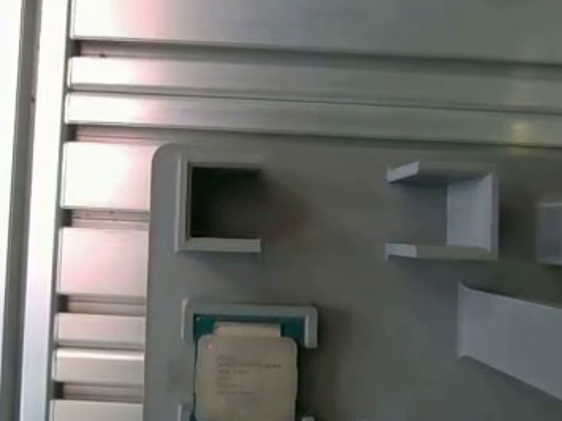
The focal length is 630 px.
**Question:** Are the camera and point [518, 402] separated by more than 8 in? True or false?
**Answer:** true

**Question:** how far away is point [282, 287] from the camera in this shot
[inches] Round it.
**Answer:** 11 in

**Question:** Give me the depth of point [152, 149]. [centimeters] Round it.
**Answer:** 29 cm

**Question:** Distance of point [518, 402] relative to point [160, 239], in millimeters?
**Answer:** 178 mm

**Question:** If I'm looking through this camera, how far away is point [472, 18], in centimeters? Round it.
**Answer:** 31 cm

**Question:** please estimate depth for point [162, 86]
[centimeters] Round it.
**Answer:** 29 cm

